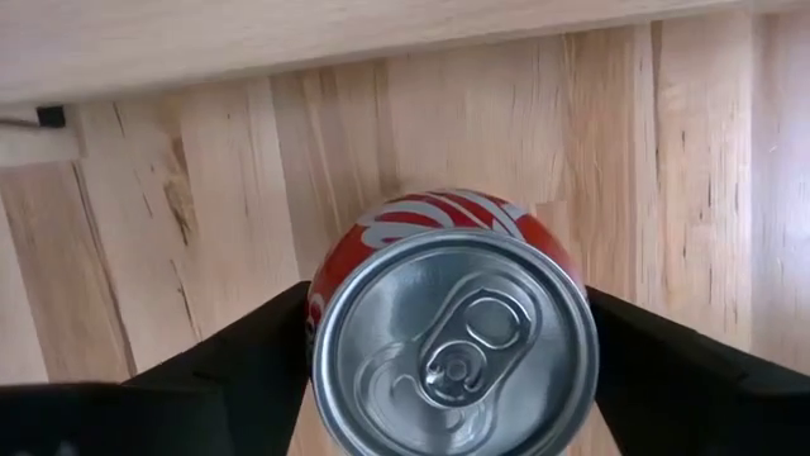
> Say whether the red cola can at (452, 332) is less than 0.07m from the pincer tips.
Yes.
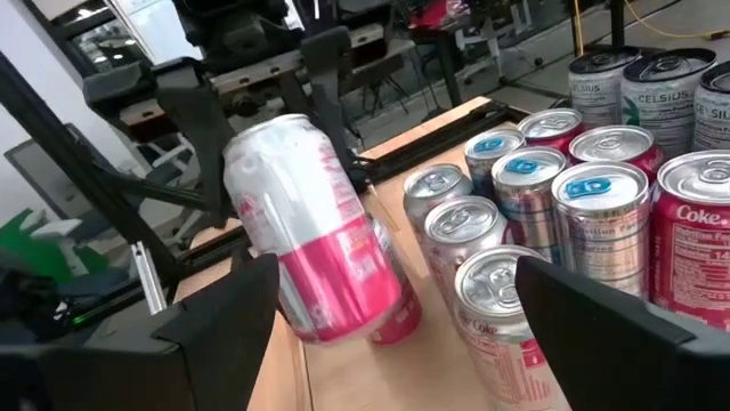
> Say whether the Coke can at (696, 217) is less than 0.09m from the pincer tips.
No.
